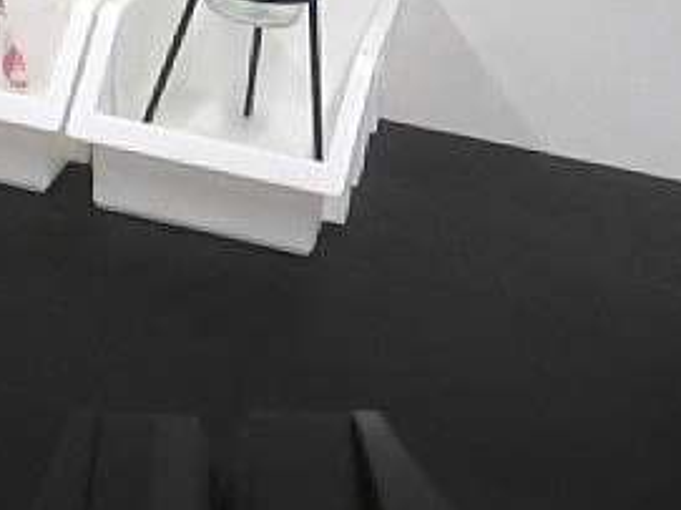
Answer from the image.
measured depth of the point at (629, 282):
0.743 m
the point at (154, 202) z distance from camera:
0.696 m
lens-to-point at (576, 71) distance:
0.854 m
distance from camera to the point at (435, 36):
0.858 m
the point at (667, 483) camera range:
0.588 m
